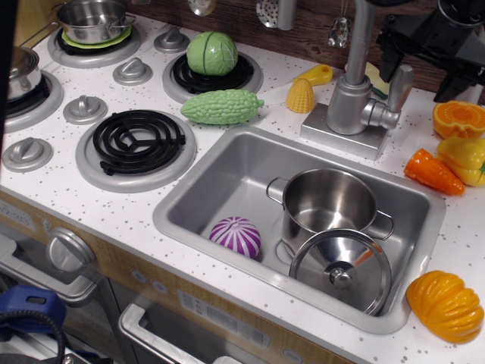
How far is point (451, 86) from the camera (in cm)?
41.0
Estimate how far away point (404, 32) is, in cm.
39.0
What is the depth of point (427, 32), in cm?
38.9
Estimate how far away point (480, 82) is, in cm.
40.3
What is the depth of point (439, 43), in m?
0.38
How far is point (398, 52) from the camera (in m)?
0.41
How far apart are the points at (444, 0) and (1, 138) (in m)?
0.33
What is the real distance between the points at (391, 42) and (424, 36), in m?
0.03
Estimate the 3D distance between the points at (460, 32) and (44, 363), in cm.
36.9
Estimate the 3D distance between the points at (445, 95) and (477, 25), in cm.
9.2
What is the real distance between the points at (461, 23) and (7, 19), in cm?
32.4
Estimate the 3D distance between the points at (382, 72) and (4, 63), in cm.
38.0
